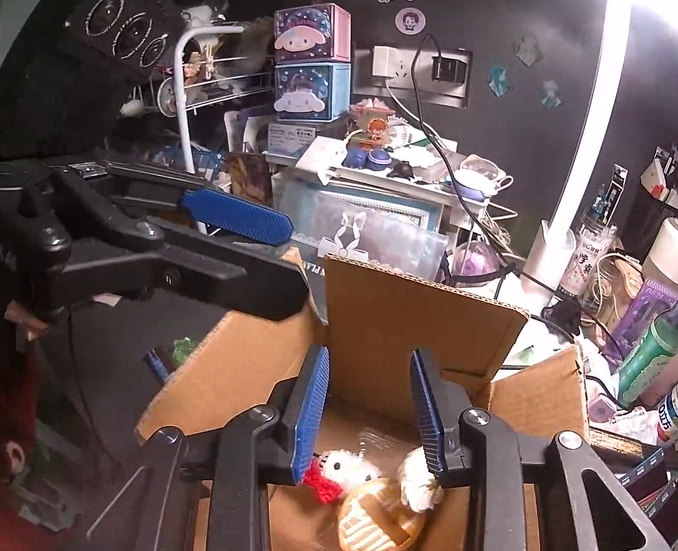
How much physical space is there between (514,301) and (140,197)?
34.5 centimetres

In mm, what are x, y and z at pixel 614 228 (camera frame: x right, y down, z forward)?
(398, -70, 332)

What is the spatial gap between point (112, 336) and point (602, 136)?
26.13 inches

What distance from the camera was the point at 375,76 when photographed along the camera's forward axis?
18.25 inches

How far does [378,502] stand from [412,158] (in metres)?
0.392

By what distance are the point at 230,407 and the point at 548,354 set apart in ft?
0.963

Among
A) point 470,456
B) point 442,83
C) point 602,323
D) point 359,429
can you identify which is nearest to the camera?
point 470,456

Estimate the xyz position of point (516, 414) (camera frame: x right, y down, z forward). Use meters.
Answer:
(0.105, 0.084, 0.157)

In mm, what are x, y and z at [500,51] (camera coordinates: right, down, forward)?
(235, -340, 346)

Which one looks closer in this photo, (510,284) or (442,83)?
(510,284)

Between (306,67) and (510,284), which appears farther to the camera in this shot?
(306,67)

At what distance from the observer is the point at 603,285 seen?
0.345 m

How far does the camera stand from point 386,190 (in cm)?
38.9

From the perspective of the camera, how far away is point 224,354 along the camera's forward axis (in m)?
0.153

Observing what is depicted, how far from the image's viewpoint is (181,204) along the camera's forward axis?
0.479 feet

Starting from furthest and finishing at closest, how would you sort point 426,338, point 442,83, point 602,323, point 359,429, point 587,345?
point 442,83 → point 602,323 → point 587,345 → point 359,429 → point 426,338

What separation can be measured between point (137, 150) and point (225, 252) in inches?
25.21

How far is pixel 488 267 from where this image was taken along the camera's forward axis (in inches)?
15.75

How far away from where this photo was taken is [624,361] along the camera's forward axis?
0.805 ft

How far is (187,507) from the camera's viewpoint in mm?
51

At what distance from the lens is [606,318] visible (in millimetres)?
342

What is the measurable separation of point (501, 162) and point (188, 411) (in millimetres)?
520
